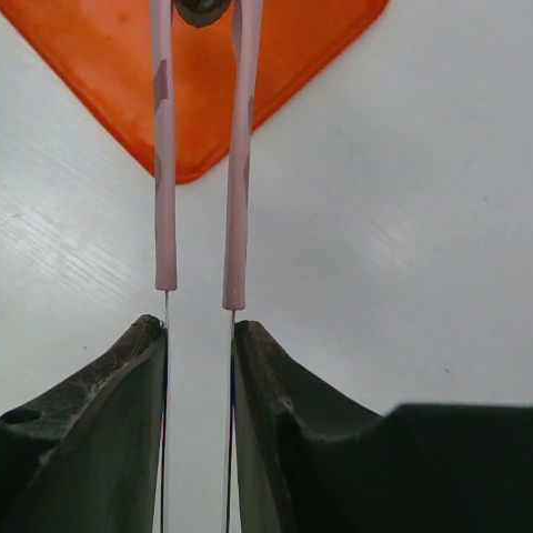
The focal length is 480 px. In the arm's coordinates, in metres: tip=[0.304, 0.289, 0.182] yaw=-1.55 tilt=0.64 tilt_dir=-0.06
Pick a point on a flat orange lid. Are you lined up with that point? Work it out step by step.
Flat orange lid: pixel (107, 67)
Going straight down, the gripper lands at: (186, 231)
Offset right in the picture: about -0.048 m
Offset up in the picture: about 0.100 m
Picture right, in the arm's axes = (cos(yaw), sin(yaw)) = (cos(-1.55), sin(-1.55)) = (0.021, -1.000)
Picture up, in the arm's axes = (-sin(yaw), cos(yaw)) = (1.000, 0.021)
Move = offset right * picture right + offset up * picture up = -0.048 * (0.021, -1.000) + 0.100 * (1.000, 0.021) = (0.099, 0.050) m
Target = tip + move = (0.304, 0.289) + (0.099, 0.050) = (0.403, 0.339) m
Length of the move = sqrt(0.099^2 + 0.050^2) = 0.111 m
Lined up (within 0.02 m)? 0.111 >= 0.02, so no
